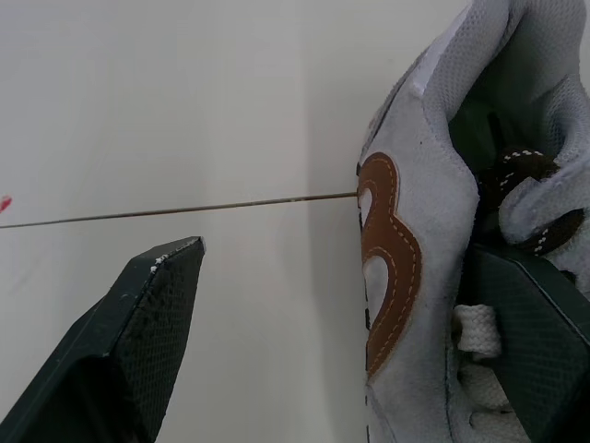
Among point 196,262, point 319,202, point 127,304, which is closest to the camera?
point 127,304

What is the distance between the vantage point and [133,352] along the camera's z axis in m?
0.061

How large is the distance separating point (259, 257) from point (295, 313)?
0.024 m

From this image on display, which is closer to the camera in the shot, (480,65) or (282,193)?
(480,65)

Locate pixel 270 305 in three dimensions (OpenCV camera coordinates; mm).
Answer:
(-9, 29, 125)

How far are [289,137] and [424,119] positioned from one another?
75mm

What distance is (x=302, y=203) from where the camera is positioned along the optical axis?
139 mm

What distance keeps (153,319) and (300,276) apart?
6.7cm

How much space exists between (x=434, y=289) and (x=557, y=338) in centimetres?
2.2

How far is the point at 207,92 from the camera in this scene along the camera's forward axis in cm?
16.0

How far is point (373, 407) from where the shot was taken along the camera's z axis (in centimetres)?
9.0

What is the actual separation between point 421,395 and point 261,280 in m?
0.065

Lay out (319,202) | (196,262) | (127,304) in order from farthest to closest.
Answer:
(319,202), (196,262), (127,304)

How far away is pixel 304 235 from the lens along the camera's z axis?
134 mm

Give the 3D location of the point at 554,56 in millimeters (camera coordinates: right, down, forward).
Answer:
(58, -38, 82)

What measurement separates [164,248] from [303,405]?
6.7cm

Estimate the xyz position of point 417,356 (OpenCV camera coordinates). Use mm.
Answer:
(27, 30, 81)

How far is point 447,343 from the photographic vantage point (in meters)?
0.080

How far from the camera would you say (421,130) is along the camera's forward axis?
0.272 feet

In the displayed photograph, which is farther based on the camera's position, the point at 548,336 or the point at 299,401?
the point at 299,401

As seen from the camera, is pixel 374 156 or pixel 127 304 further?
pixel 374 156

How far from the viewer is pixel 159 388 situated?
7.1cm

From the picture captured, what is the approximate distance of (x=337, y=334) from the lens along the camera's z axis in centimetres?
12.0
